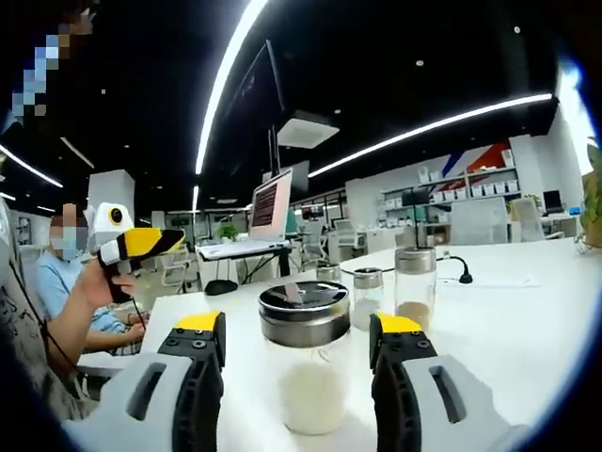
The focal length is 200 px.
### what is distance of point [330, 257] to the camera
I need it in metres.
4.277

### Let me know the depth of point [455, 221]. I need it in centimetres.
107.6

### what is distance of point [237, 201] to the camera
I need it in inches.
207.2

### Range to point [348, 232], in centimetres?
380.9

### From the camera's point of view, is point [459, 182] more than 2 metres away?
Yes

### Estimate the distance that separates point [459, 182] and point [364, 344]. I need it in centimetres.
520.4

